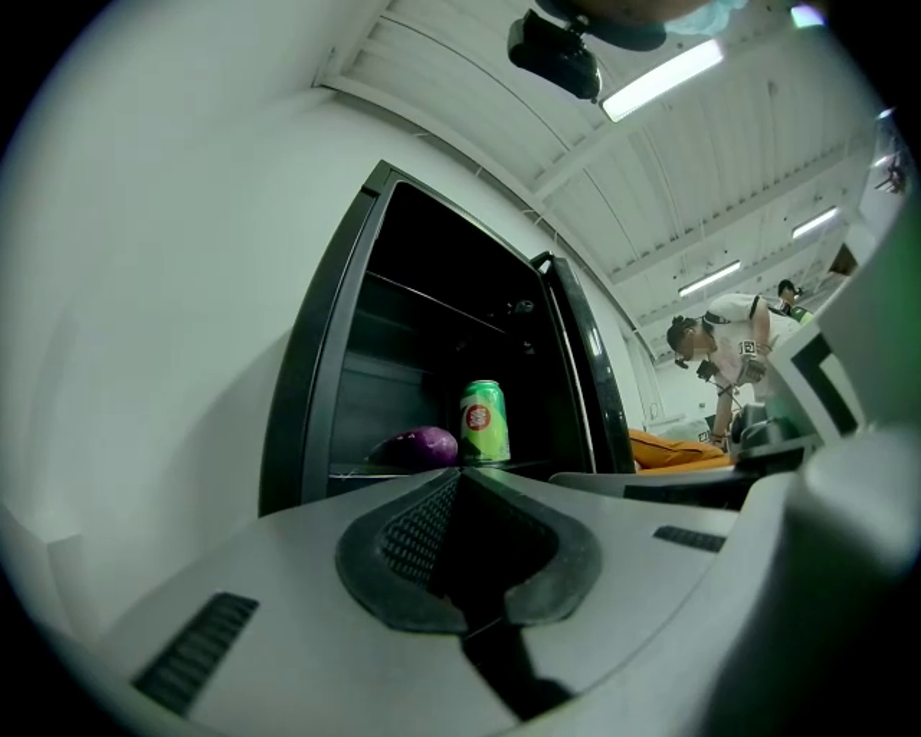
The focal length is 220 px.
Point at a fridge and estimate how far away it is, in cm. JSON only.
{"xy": [433, 323], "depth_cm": 51.0}
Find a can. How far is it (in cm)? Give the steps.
Position in the image: (484, 423)
Edges: (461, 423), (505, 419)
Size in pixels = √((505 - 461)² + (423 - 419)²) = 44 px
Actual size ≈ 5.9 cm
Distance from the camera = focal length × actual size / size in pixels = 220 × 5.9 / 44 = 29.5 cm
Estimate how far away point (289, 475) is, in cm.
8.5
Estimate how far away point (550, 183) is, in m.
1.481
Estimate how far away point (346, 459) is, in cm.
35.5
